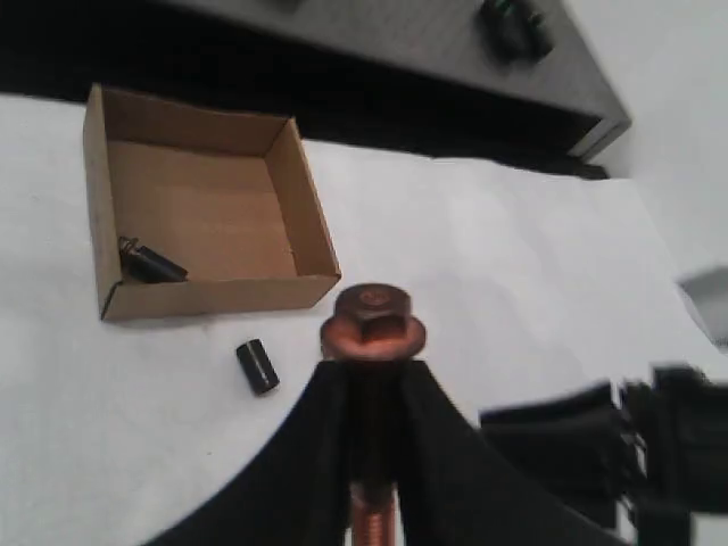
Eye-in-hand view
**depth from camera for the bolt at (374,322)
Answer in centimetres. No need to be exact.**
approx. 10 cm

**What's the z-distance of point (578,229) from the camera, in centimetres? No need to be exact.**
approx. 70 cm

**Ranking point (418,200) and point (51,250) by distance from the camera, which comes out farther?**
point (418,200)

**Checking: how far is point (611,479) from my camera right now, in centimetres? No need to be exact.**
approx. 25 cm

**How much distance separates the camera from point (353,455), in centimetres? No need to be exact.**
approx. 11 cm

